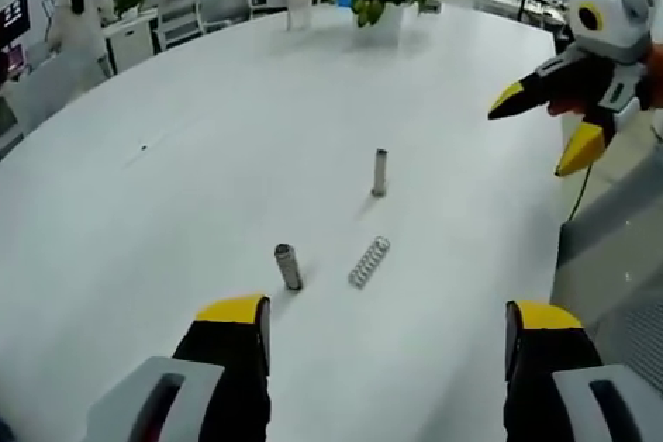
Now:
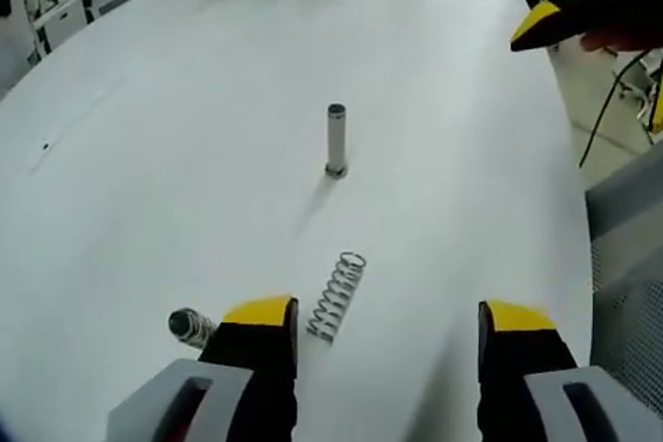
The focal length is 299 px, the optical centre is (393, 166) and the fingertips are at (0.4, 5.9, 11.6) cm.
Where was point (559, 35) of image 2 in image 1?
[527, 106]
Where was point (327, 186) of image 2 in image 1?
[370, 203]
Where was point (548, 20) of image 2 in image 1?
[515, 97]
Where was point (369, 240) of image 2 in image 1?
[397, 244]
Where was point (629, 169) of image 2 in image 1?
[595, 205]
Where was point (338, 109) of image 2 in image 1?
[383, 152]
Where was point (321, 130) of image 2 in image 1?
[368, 164]
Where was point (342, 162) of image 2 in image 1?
[382, 188]
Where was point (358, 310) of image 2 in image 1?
[377, 303]
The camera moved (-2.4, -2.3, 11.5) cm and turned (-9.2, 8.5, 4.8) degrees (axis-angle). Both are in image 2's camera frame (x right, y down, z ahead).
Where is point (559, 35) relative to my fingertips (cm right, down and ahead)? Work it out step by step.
Match in image 1: (527, 106)
Lens distortion: too large to triangulate
Depth by eye ≈ 16.7 cm
Right of the camera ≈ 11.3 cm
Down from the camera ≈ -8.9 cm
Offset = (right, down, depth) - fingertips = (11.3, -8.9, 16.7) - (0.4, 5.9, 11.6) = (10.9, -14.8, 5.1) cm
If I closed now, would that point be between the fingertips? no
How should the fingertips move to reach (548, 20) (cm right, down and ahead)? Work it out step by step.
Match in image 1: (515, 97)
Lens distortion: too large to triangulate
Depth by eye ≈ 16.2 cm
Right of the camera ≈ 10.3 cm
Down from the camera ≈ -9.7 cm
Offset = (right, down, depth) - fingertips = (10.3, -9.7, 16.2) - (0.4, 5.9, 11.6) = (9.9, -15.6, 4.6) cm
If I closed now, would that point be between the fingertips? no
